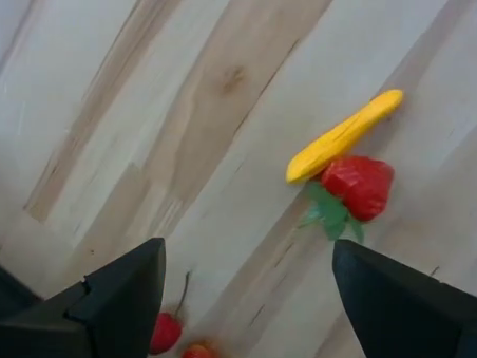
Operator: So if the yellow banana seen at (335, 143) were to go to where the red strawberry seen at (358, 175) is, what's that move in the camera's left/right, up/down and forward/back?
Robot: 7 mm right, 16 mm down, 9 mm back
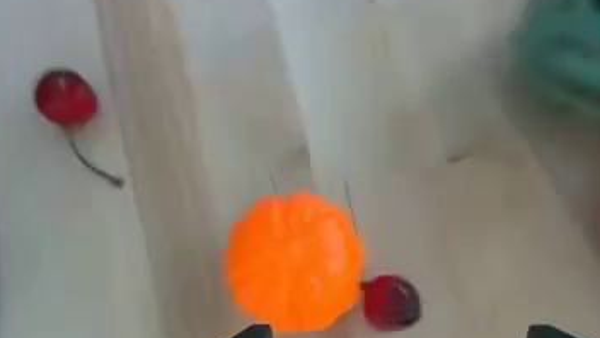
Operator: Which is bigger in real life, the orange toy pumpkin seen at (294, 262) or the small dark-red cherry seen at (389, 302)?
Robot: the orange toy pumpkin
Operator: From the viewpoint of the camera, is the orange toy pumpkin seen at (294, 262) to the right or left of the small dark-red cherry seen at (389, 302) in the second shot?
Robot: left
